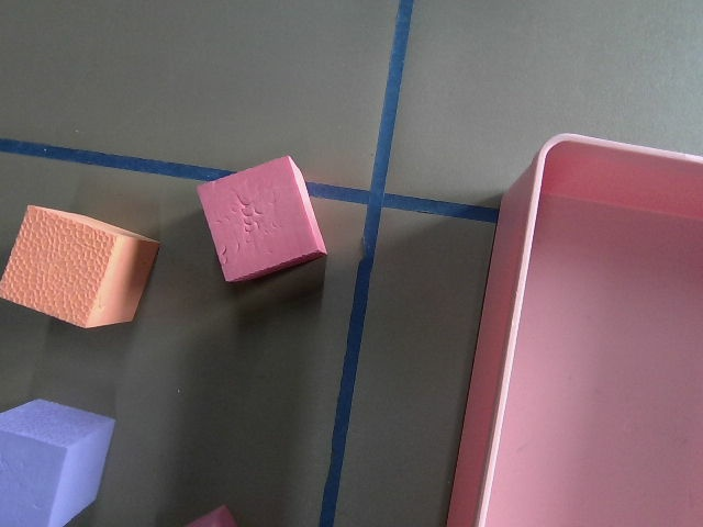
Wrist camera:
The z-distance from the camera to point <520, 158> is 35.9 cm.
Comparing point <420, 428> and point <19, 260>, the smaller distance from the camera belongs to point <19, 260>.
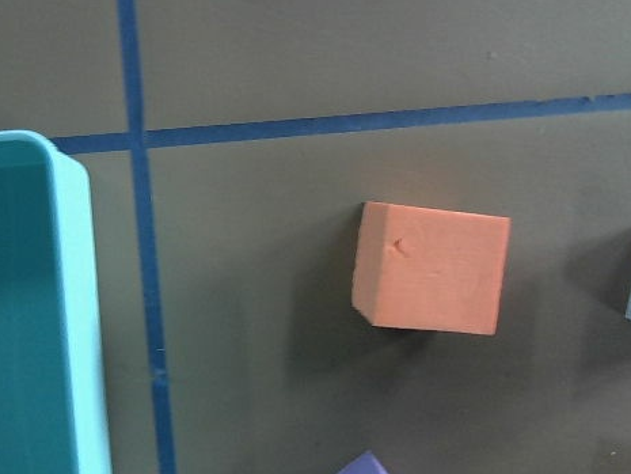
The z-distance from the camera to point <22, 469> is 35.3 cm.
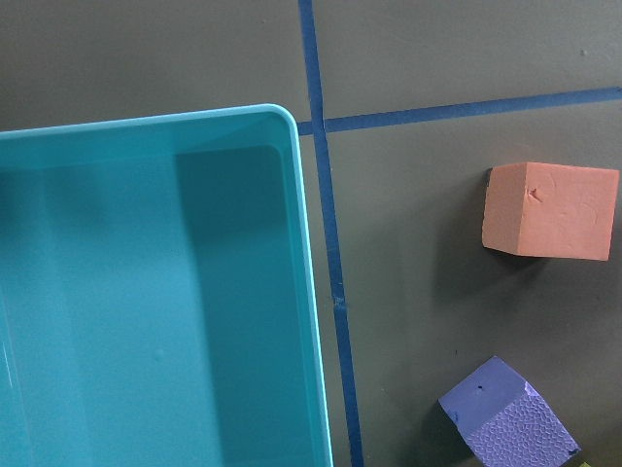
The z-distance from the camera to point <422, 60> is 33.6 cm.
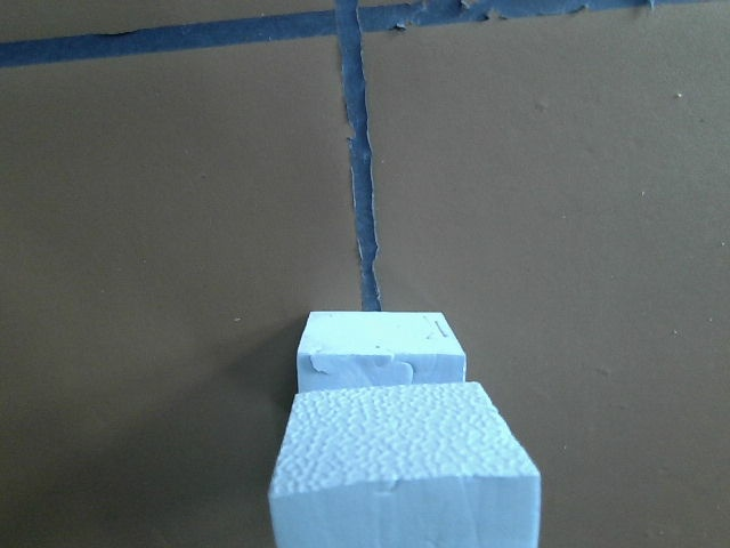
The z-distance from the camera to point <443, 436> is 11.5 cm.
